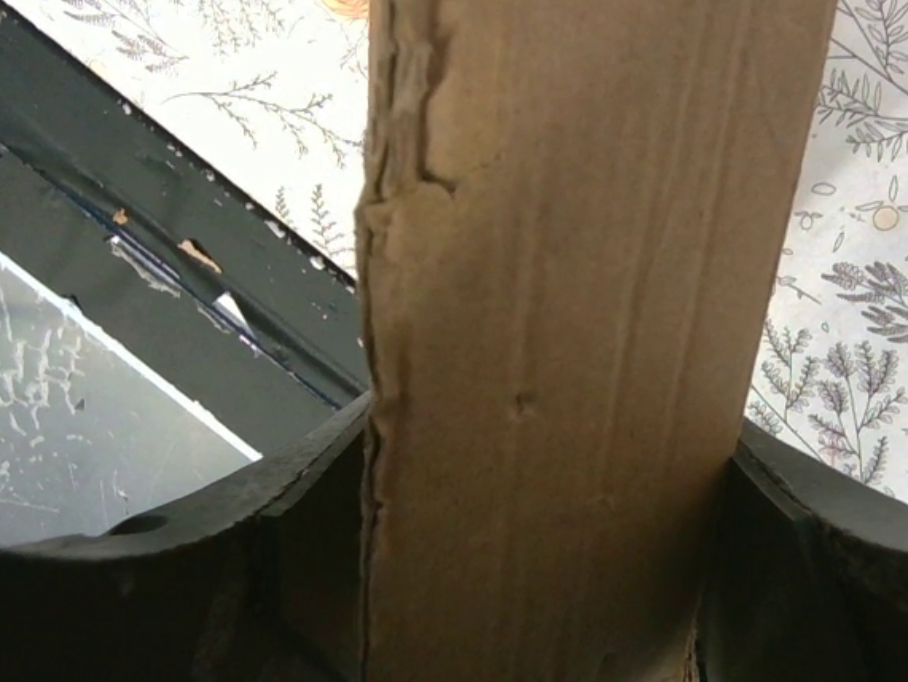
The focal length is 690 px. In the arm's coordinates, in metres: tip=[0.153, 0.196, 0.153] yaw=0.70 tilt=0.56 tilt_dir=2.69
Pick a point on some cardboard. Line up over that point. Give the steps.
Cardboard: pixel (596, 48)
Spot straight below the gripper: (536, 392)
Offset right in the picture ~ 0.021 m
Offset up in the picture ~ 0.070 m
Picture right, in the arm's axes = (cos(yaw), sin(yaw)) = (cos(0.70), sin(0.70)) = (0.765, 0.644)
Picture up, in the arm's axes = (-sin(yaw), cos(yaw)) = (-0.644, 0.765)
Move = offset right * picture right + offset up * picture up = 0.021 * (0.765, 0.644) + 0.070 * (-0.644, 0.765) = (-0.029, 0.067) m
Target = tip + move = (0.153, 0.196) + (-0.029, 0.067) = (0.124, 0.263) m
Length of the move = sqrt((-0.029)**2 + 0.067**2) = 0.073 m
Already lined up (within 0.02 m)? 0.073 >= 0.02, so no
